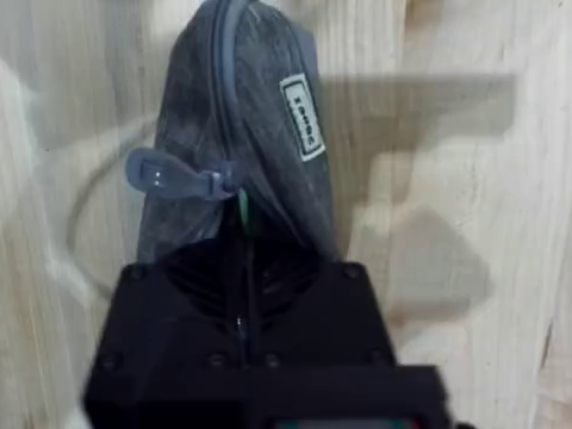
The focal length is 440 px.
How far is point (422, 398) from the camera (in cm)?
10.1
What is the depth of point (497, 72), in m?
0.219
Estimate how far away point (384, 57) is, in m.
0.224
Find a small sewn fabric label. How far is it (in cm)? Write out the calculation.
Position in the image: (294, 87)
Edges: (292, 76), (315, 157)
Span in pixels = √((315 − 292)² + (157 − 76)²) = 84 px
Physical span ≈ 3.8 cm
Depth = focal length × physical span ÷ span in pixels = 440 × 3.8 ÷ 84 = 19.9 cm
